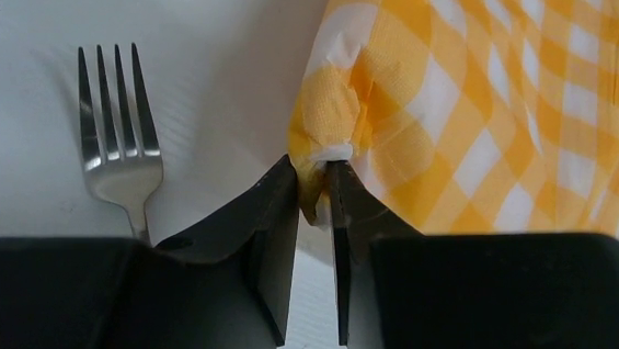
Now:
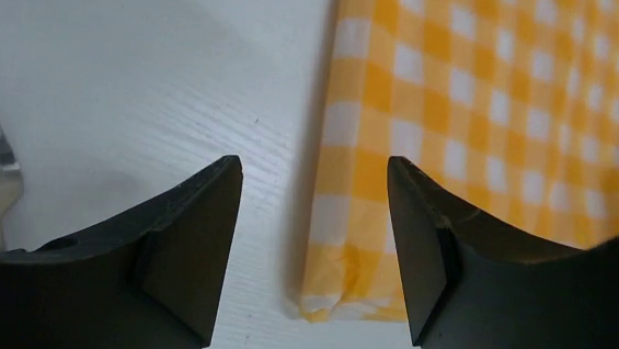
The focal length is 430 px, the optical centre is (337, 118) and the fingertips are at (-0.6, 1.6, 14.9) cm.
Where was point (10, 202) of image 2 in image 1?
[152, 188]
